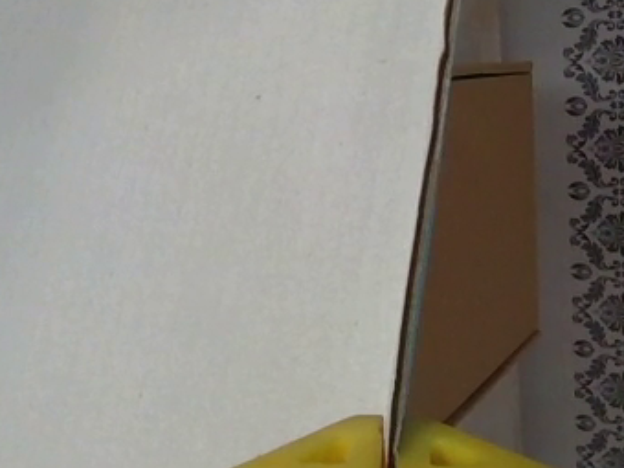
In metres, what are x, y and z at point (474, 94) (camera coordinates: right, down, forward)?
(0.072, -0.062, 0.311)

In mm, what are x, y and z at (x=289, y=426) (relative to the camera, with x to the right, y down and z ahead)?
(-3, 30, 115)

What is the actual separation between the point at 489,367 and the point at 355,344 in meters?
0.244

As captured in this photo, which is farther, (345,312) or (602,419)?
(602,419)

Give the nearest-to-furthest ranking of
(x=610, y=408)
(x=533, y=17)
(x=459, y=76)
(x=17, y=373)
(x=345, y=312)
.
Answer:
(x=345, y=312), (x=17, y=373), (x=459, y=76), (x=533, y=17), (x=610, y=408)

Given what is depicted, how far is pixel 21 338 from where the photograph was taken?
5.68 inches

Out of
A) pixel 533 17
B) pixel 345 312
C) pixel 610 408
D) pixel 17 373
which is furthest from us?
pixel 610 408

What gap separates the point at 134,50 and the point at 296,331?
7.1 centimetres

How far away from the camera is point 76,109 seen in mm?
152

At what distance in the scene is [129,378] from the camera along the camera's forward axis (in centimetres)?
13.2

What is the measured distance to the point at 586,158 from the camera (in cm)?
48.3

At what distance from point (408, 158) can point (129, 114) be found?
0.061 m

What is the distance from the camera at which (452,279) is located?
0.299m

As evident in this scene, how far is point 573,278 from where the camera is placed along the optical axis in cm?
51.1

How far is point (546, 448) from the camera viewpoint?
22.00 inches

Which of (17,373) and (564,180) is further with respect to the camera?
(564,180)

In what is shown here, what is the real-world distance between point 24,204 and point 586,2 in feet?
1.359

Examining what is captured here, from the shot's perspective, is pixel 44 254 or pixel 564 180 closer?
pixel 44 254

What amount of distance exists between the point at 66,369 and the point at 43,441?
13mm

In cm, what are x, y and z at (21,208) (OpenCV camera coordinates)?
(-5.8, -0.5, 15.1)

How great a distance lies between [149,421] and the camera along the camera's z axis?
128mm

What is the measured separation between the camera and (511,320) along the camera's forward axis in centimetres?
36.0

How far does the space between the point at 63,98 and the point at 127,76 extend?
16 millimetres
